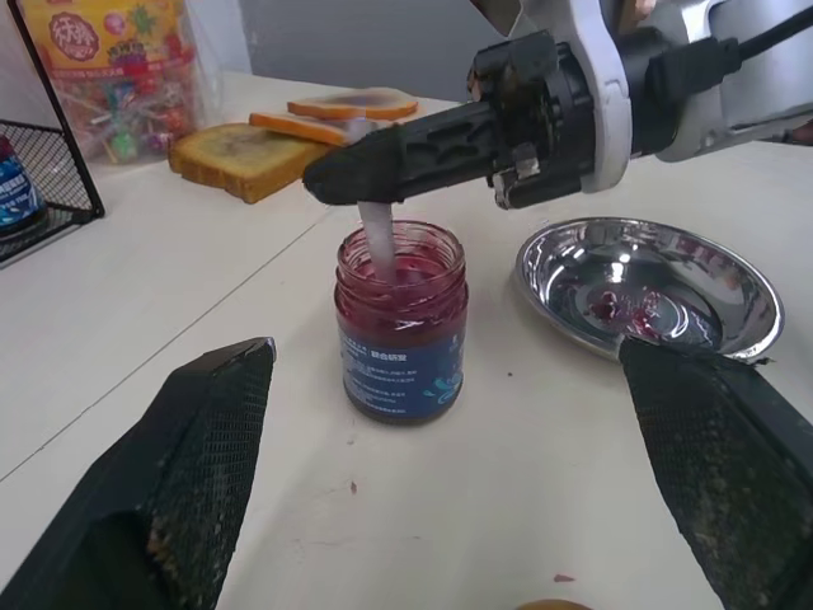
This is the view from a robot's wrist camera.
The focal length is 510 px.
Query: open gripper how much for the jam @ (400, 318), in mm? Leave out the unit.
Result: 54
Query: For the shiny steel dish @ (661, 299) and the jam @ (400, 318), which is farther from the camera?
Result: shiny steel dish
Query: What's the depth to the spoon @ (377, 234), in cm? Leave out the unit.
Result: 19.5
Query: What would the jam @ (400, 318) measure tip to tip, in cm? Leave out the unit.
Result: 9.2
